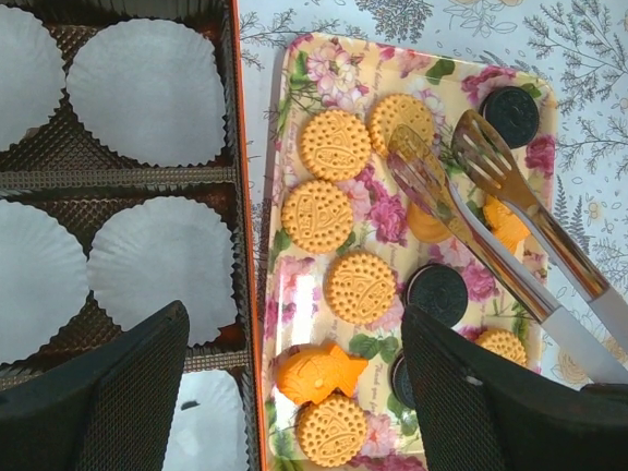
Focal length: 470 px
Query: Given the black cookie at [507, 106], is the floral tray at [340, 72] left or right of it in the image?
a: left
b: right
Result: a
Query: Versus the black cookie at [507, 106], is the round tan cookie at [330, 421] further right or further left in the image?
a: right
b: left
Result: b
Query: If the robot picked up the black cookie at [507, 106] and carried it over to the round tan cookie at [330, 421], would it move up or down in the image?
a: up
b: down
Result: b
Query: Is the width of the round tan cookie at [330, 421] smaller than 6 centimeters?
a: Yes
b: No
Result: a
